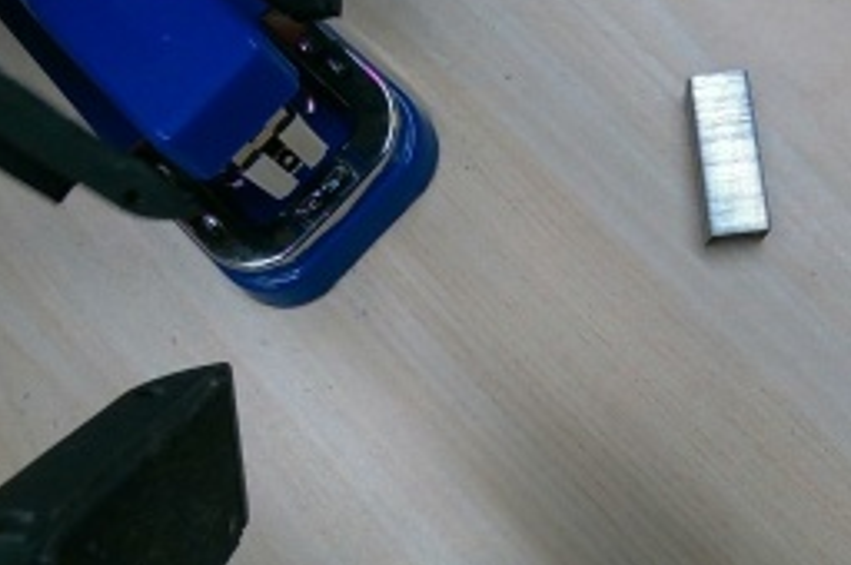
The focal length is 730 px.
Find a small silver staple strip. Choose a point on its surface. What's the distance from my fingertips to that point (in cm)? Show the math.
Where the fingertips would meet: pixel (568, 390), depth ~ 11.2 cm
Small silver staple strip: pixel (719, 91), depth ~ 15.3 cm
Forward = object depth - fingertip depth = 15.3 - 11.2 = 4.1 cm
Right of the fingertips ~ 3.5 cm
Down from the fingertips ~ -6.1 cm
Total distance = sqrt(forward**2 + right**2 + down**2) = sqrt(4.1**2 + 3.5**2 + (-6.1)**2) = 8.1 cm
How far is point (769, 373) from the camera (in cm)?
15.0
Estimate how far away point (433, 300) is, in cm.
16.2
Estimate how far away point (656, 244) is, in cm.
15.7
